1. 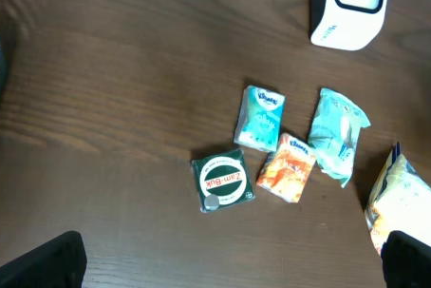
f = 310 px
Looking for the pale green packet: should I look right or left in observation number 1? right
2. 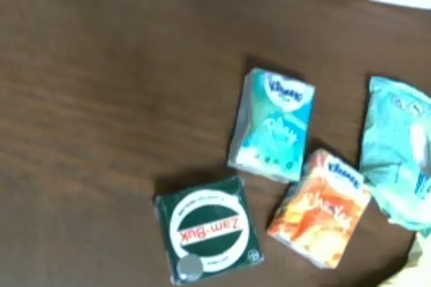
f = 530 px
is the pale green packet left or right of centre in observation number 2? right
